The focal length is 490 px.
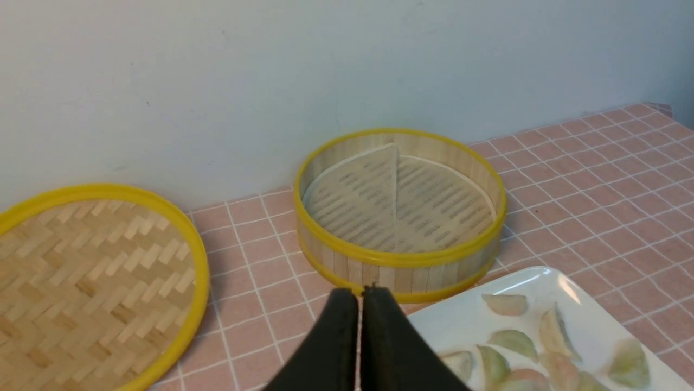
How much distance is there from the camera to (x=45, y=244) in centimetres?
54.7

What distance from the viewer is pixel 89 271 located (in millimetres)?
542

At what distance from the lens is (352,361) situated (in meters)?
0.088

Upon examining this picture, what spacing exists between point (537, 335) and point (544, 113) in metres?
0.458

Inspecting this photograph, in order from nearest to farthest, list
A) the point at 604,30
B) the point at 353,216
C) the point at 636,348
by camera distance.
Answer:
the point at 636,348 → the point at 353,216 → the point at 604,30

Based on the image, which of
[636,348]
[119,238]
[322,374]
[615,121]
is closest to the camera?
[322,374]

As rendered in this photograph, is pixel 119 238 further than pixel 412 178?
No

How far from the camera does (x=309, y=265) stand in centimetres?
59.3

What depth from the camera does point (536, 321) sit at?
0.520 metres

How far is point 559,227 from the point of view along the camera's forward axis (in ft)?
2.132

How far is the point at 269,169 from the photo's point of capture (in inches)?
26.98

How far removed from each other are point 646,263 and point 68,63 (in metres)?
0.695

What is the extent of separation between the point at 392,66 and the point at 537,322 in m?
0.371

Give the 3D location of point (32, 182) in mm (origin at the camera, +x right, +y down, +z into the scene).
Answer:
(-366, -22, 570)

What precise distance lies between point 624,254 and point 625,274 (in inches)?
1.39

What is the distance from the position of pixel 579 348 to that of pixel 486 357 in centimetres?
10.2

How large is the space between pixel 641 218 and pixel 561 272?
172mm

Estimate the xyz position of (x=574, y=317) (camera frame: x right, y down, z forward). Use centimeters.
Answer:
(24.1, 12.4, 52.7)

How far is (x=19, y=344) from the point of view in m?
0.484

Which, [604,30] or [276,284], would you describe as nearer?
[276,284]

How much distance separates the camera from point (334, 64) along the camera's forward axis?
63.0 centimetres

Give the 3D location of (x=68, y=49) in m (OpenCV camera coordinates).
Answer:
(-0.286, -0.155, 0.502)
